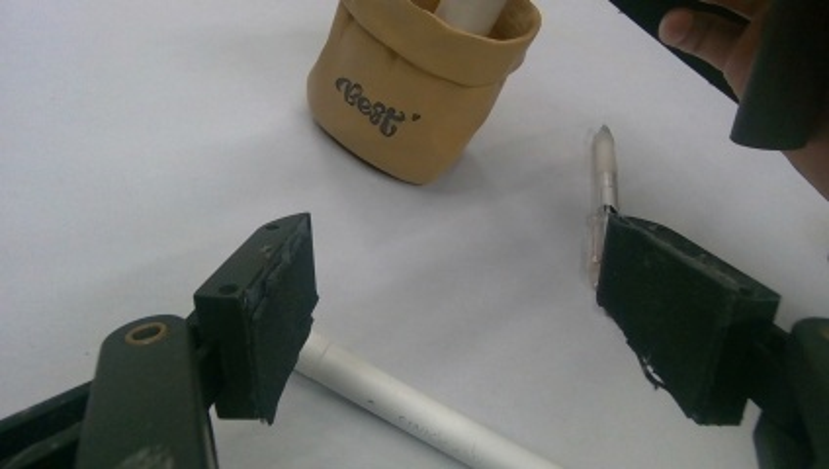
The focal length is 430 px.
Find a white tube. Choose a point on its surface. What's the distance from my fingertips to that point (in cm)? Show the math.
Where the fingertips would meet: at (452, 242), depth ~ 11.2 cm
White tube: at (329, 366), depth ~ 13.1 cm
Ahead = object depth - fingertip depth = 13.1 - 11.2 = 1.9 cm
Right of the fingertips ~ -3.6 cm
Down from the fingertips ~ 3.9 cm
Total distance = sqrt(ahead**2 + right**2 + down**2) = sqrt(1.9**2 + (-3.6)**2 + 3.9**2) = 5.6 cm
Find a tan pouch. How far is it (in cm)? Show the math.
Location: (407, 77)
Edges: (333, 24), (494, 105)
Span in pixels = sqrt((494 - 333)**2 + (105 - 24)**2) = 180 px
Actual span ~ 7.2 cm
Depth = focal length * actual span / span in pixels = 430 * 7.2 / 180 = 17.2 cm
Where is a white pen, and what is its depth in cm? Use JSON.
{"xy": [605, 190], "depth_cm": 23.9}
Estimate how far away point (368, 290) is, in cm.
16.2
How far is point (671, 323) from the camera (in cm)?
7.8
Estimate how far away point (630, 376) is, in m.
0.177
